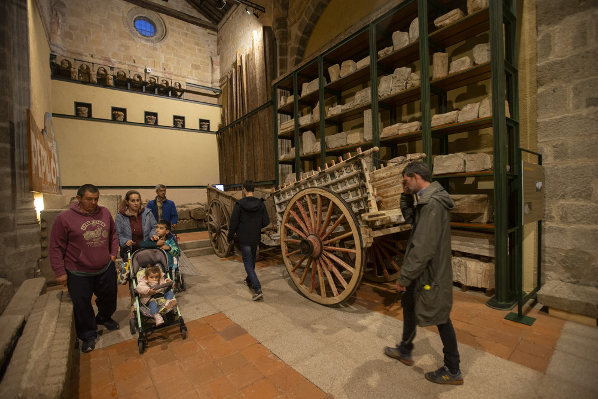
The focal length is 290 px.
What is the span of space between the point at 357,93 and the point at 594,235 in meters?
3.76

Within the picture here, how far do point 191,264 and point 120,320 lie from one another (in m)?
1.13

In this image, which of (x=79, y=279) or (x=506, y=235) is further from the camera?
(x=506, y=235)

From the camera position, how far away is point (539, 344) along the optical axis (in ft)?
8.54

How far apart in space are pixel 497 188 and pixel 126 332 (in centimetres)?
450

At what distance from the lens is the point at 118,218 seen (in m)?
3.63

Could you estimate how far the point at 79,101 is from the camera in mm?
8945

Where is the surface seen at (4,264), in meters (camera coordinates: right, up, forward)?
(-3.73, -0.83, 3.68)

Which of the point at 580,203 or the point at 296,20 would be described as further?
the point at 296,20

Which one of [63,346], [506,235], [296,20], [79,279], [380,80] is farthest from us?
[296,20]

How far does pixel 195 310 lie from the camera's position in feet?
11.9

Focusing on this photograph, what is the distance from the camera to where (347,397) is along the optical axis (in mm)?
2012

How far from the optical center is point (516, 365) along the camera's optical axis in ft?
7.55

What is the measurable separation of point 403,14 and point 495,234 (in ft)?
11.9

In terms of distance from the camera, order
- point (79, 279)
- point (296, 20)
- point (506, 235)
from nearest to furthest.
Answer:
point (79, 279) → point (506, 235) → point (296, 20)

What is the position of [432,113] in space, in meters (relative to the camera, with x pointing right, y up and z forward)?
(2.16, 1.38, 4.70)

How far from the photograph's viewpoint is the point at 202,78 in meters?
11.7

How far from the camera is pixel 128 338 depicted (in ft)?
9.78

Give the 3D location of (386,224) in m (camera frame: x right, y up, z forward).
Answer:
(0.96, -0.27, 3.19)

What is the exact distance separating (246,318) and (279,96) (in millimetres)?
5664

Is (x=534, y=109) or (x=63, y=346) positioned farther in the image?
(x=534, y=109)

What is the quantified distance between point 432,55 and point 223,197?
480 cm

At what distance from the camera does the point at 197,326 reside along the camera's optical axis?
3186mm
